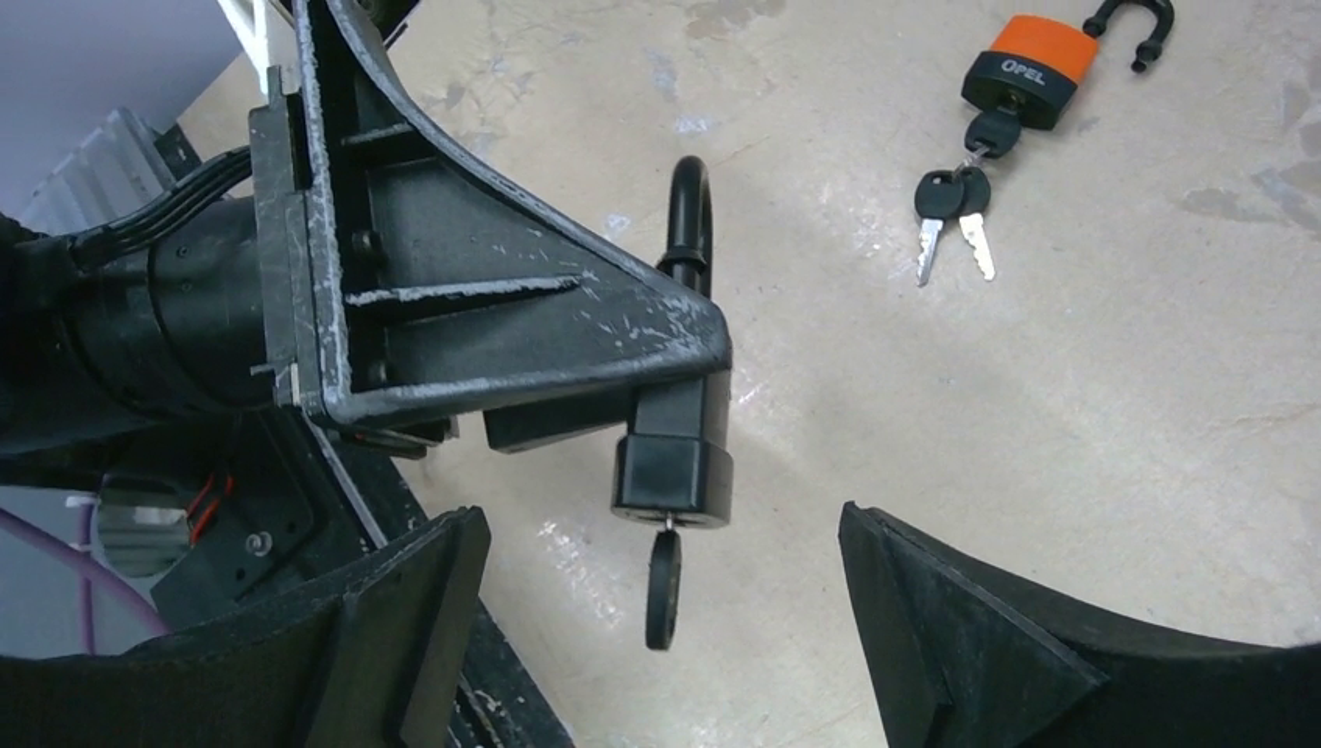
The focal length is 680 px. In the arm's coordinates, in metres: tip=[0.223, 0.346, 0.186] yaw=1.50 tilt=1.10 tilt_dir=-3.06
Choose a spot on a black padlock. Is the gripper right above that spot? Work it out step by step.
Black padlock: at (673, 458)
Where the gripper would land: (664, 503)
Offset right in the picture ≈ 0.002 m
Offset up in the picture ≈ 0.010 m
Picture right, in the arm's axes = (cos(yaw), sin(yaw)) = (cos(1.50), sin(1.50)) = (0.071, 0.997)
Picture up, in the arm's axes = (-sin(yaw), cos(yaw)) = (-0.997, 0.071)
Move = offset right · picture right + offset up · picture up = 0.002 · (0.071, 0.997) + 0.010 · (-0.997, 0.071) = (-0.010, 0.003) m
New position = tip + move = (0.223, 0.346) + (-0.010, 0.003) = (0.213, 0.349) m
Length of the move = √((-0.010)² + 0.003²) = 0.010 m
Lined up (within 0.02 m)? 0.010 < 0.02, so yes
